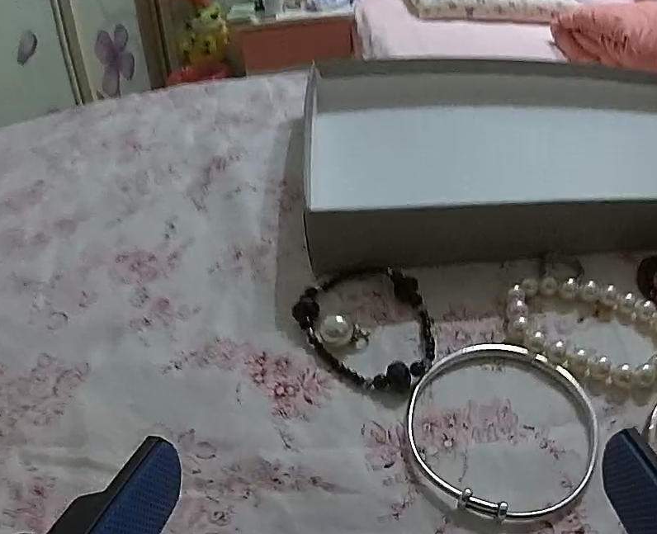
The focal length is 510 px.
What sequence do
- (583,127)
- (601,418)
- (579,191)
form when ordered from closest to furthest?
1. (601,418)
2. (579,191)
3. (583,127)

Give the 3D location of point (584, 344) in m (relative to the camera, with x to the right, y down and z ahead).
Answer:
(0.105, 0.032, 0.190)

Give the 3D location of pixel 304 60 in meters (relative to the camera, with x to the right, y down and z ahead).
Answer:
(-0.111, -0.833, 1.948)

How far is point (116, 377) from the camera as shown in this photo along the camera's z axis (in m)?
0.20

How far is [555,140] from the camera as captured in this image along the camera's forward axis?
32.5cm

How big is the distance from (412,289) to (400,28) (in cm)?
165.7

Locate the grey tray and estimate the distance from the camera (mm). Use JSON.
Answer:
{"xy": [560, 231], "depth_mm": 220}

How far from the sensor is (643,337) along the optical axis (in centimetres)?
18.7

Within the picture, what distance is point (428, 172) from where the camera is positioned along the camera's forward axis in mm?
298

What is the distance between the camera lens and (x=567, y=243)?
22.6 centimetres

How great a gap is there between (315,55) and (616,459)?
2.05 m

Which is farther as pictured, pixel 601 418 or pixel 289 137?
pixel 289 137

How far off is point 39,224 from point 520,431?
308mm

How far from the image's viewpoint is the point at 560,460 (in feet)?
0.50

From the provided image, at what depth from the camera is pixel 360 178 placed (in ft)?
0.98

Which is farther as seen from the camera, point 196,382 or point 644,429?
point 196,382

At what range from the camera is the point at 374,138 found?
33.9 cm

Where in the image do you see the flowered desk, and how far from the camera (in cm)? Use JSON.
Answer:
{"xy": [81, 351], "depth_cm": 21.3}

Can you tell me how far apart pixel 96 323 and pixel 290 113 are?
23.0 centimetres
